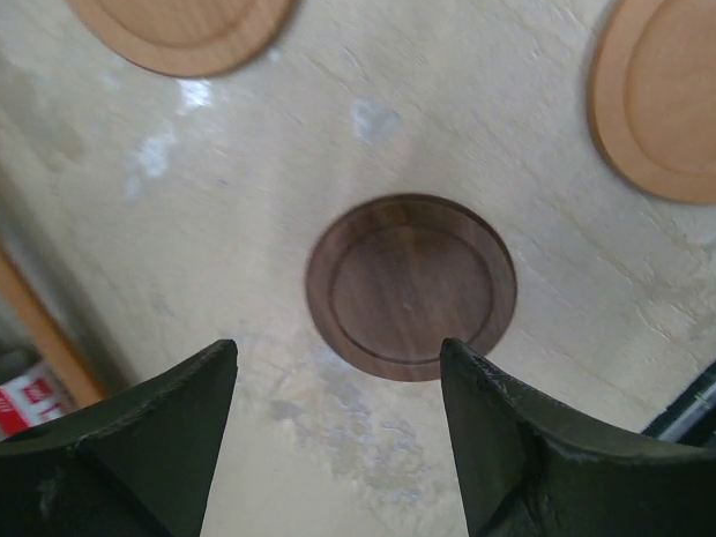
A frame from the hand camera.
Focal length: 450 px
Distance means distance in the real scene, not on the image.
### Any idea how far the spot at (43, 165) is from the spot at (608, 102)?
8.8 inches or so.

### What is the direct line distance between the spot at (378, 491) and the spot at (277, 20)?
Best guess: 9.5 inches.

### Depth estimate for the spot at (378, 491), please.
10.1 inches, roughly.

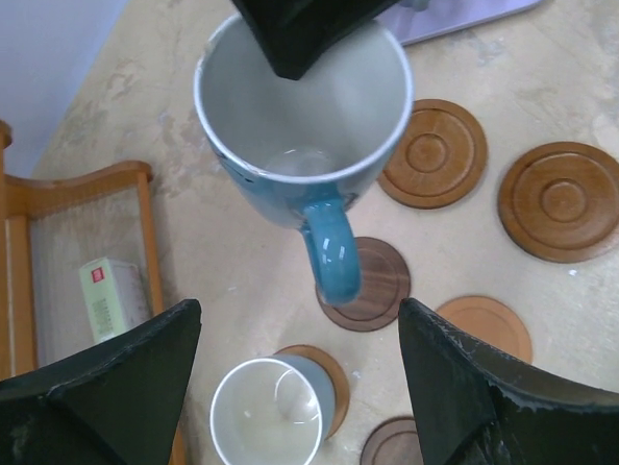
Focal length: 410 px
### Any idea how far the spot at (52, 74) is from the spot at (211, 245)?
12.2 inches or so.

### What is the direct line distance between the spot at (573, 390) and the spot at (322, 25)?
Best guess: 6.0 inches.

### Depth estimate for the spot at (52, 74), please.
20.1 inches, roughly.

